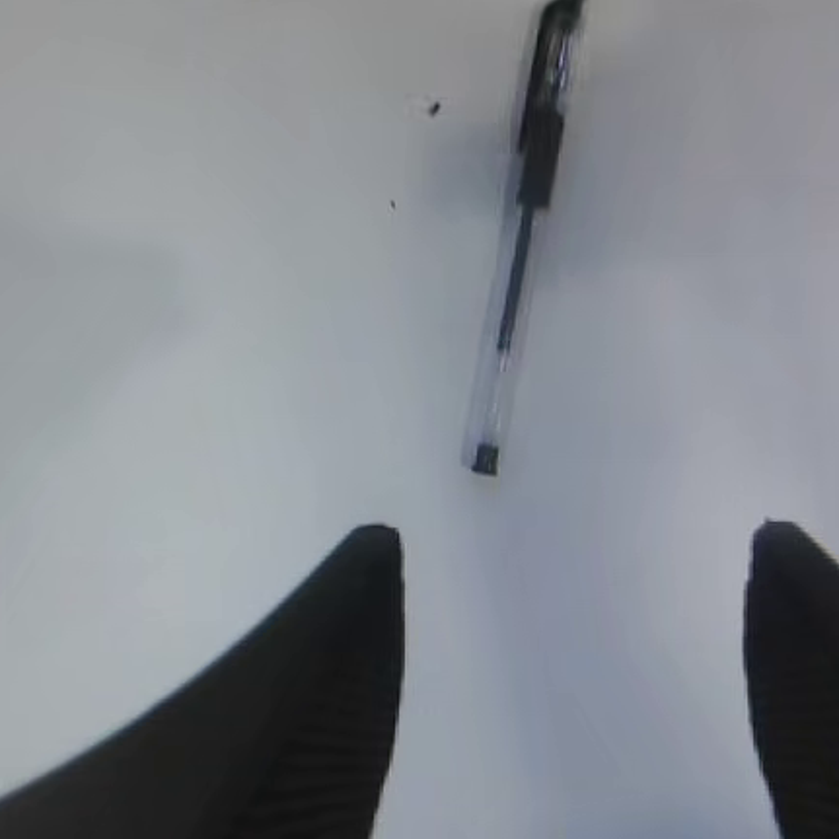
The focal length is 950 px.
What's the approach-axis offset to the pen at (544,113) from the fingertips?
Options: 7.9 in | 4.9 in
7.9 in
